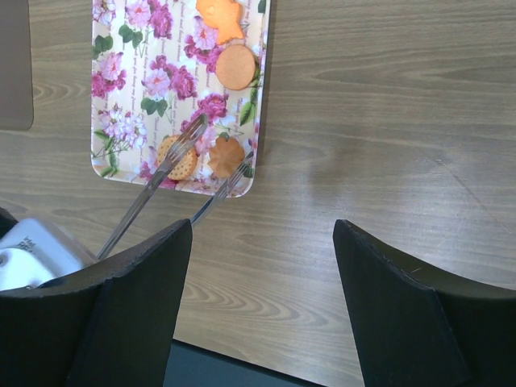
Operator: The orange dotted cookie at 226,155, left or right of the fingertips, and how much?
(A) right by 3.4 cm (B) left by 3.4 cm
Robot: B
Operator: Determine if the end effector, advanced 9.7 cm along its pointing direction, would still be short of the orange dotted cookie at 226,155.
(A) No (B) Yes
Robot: B
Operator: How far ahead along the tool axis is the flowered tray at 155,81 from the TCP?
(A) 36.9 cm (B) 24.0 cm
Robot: B
